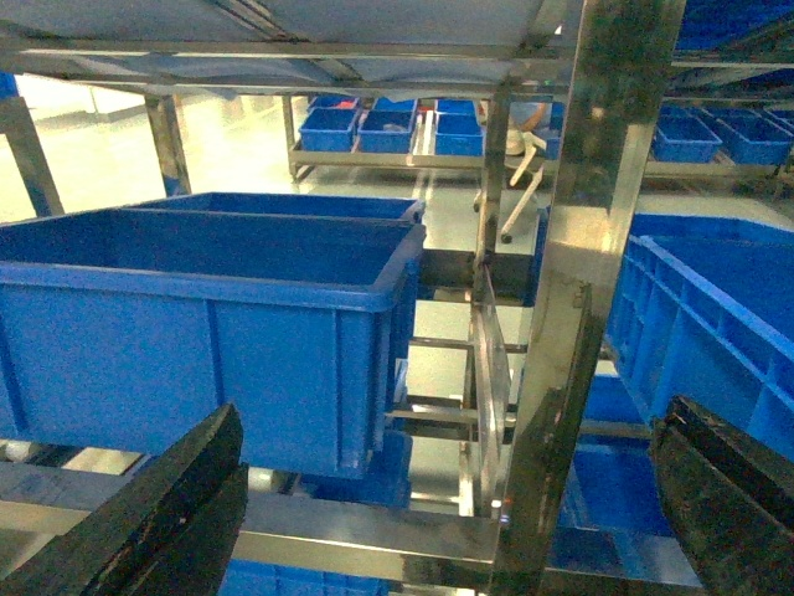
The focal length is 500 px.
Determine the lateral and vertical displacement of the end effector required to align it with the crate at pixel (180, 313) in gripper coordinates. Shift 7 inches left and 5 inches down.
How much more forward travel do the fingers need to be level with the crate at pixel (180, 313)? About 10 inches.
